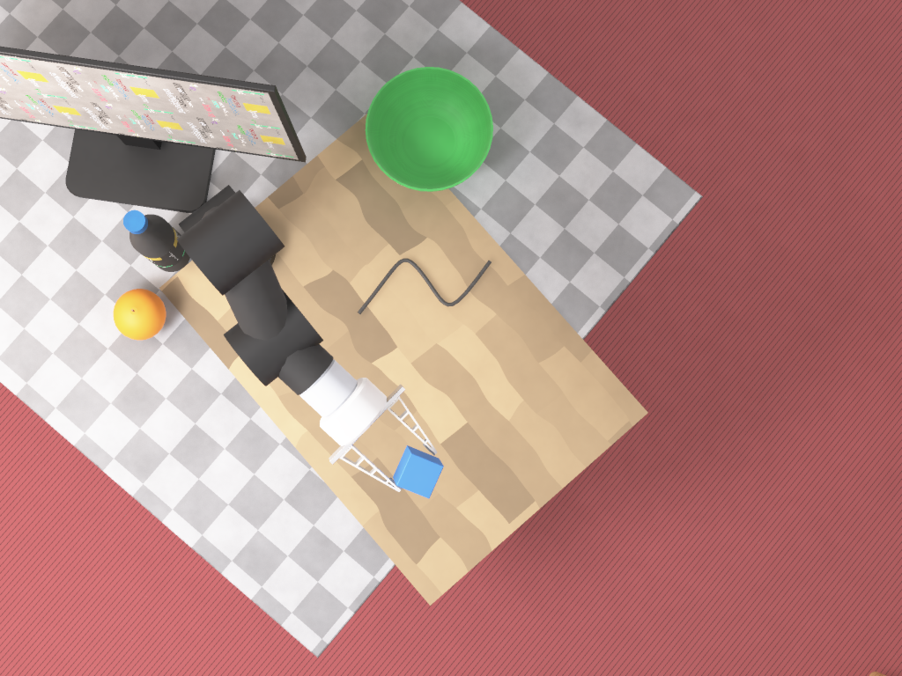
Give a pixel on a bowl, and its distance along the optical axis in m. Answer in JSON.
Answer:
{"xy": [429, 128], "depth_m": 1.955}

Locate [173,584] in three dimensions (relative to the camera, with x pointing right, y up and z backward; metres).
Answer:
(-0.544, -0.483, -2.469)

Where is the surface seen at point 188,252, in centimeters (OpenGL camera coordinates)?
(-28.7, 9.4, -137.9)

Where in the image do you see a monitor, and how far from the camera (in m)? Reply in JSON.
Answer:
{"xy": [143, 124], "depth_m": 1.767}

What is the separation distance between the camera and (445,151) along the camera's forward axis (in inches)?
76.79

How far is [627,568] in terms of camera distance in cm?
247.3

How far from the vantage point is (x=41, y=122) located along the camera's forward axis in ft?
6.048

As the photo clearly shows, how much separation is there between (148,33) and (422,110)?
17.72 inches

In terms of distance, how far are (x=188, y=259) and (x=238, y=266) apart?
559mm

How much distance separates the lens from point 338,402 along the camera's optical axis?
151.9 centimetres

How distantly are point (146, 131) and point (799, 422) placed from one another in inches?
55.55

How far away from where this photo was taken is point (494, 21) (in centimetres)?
260.8

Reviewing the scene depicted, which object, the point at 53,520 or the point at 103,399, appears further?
the point at 53,520

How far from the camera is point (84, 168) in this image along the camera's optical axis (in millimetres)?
1942

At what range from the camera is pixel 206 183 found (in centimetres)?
194.0

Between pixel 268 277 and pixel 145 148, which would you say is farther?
pixel 145 148

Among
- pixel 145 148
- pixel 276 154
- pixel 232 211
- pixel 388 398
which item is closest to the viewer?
pixel 232 211

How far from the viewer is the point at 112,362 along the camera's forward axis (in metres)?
1.916

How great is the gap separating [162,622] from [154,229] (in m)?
1.010
